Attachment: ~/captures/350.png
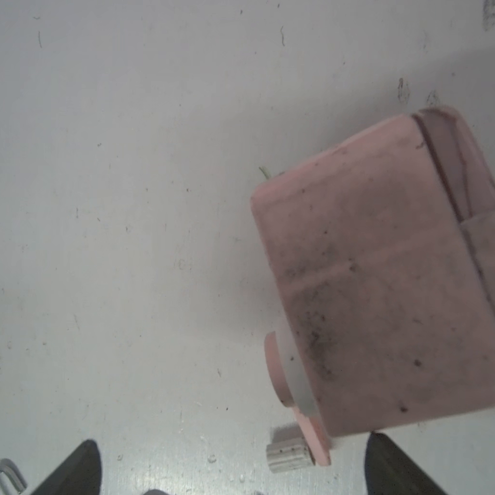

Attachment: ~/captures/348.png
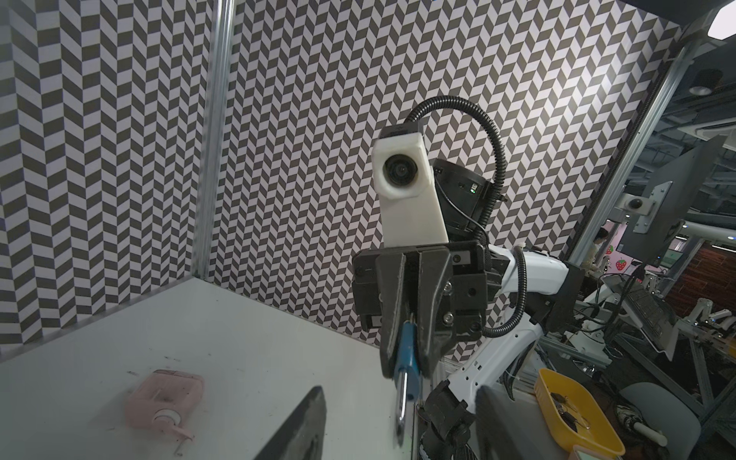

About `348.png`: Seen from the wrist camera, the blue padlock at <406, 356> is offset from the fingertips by 5 millimetres right.
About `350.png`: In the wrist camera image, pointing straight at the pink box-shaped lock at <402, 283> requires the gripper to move up.
